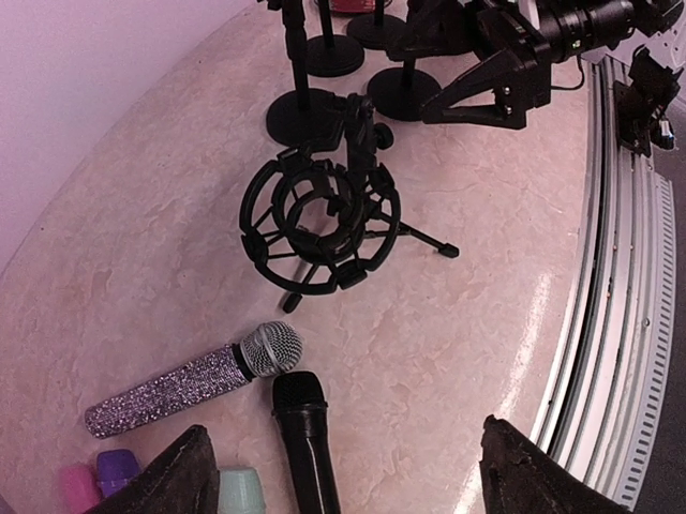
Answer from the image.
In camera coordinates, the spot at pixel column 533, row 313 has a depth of 14.7 inches.
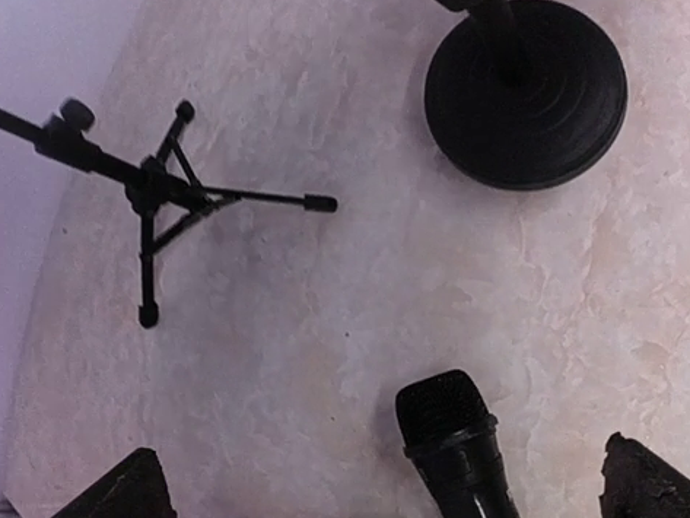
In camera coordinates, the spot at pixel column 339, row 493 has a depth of 12.0 inches.
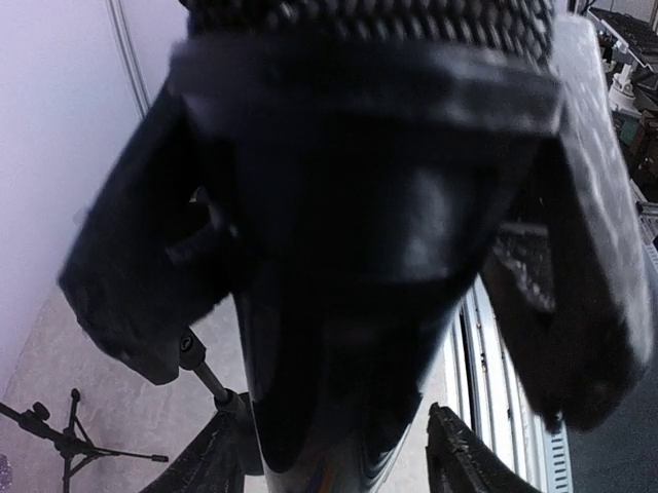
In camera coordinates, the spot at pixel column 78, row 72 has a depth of 22.3 inches.
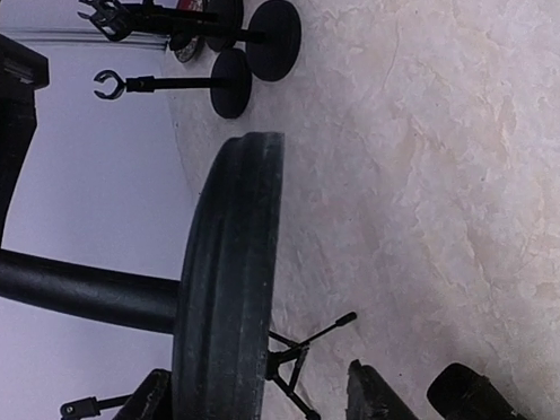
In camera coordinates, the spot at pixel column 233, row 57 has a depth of 22.7 inches.
